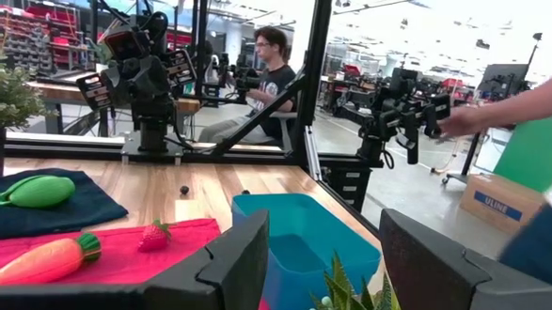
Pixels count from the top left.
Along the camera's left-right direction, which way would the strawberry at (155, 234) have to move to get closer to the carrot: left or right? left
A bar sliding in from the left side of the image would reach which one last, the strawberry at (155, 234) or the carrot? the strawberry
